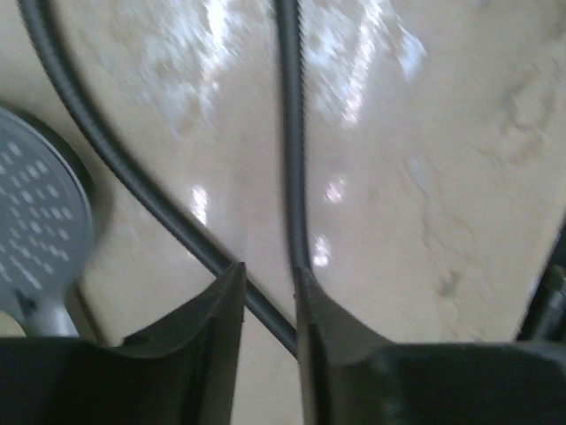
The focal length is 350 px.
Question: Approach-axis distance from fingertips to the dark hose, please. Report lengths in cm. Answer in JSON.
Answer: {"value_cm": 8.4}

